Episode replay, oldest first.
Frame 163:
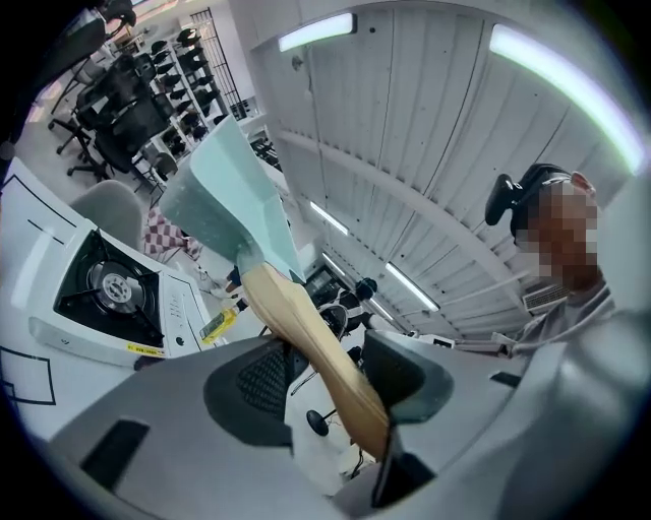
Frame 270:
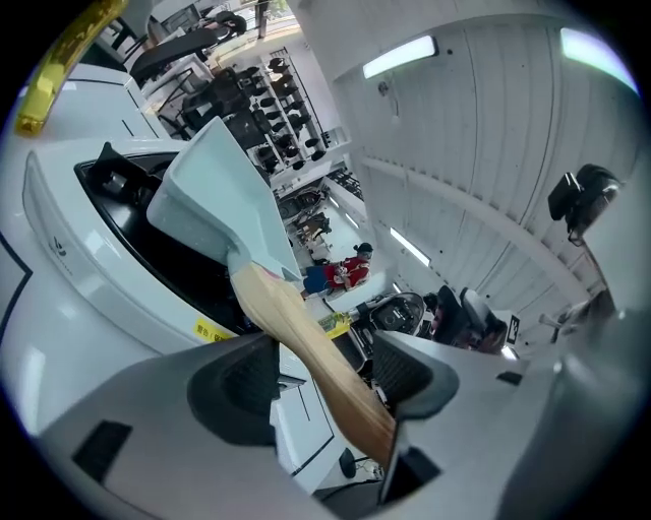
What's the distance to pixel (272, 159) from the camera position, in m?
About 2.4 m
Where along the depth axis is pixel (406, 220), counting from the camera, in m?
About 3.3 m
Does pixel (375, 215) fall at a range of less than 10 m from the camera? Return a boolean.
True
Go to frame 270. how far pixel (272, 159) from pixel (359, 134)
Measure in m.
About 2.1 m
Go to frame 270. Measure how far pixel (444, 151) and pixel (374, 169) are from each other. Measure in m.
About 2.0 m
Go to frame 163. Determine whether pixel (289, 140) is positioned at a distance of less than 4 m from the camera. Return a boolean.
True
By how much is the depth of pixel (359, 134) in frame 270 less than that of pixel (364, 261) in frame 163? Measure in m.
1.3 m
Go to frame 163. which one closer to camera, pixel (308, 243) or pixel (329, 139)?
Pixel (329, 139)
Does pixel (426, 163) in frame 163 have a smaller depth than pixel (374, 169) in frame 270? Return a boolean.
True
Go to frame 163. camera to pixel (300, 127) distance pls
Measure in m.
About 2.4 m
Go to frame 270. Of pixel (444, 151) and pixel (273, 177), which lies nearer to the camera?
Pixel (444, 151)
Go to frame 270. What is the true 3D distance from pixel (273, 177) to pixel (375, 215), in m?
About 3.1 m
